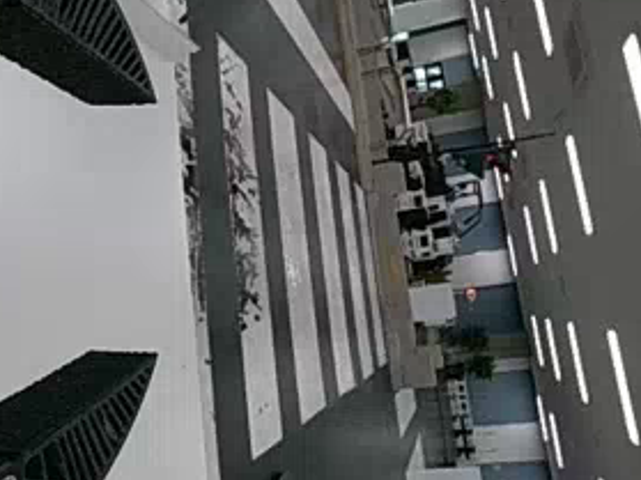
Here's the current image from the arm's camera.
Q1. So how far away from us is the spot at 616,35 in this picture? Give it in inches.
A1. 165.5

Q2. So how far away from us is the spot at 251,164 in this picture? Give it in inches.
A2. 117.1

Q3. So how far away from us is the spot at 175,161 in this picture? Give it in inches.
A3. 27.1

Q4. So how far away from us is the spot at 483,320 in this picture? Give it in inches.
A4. 577.6

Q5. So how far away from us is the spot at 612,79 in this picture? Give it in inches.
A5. 175.1

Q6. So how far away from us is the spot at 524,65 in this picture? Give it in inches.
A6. 318.4

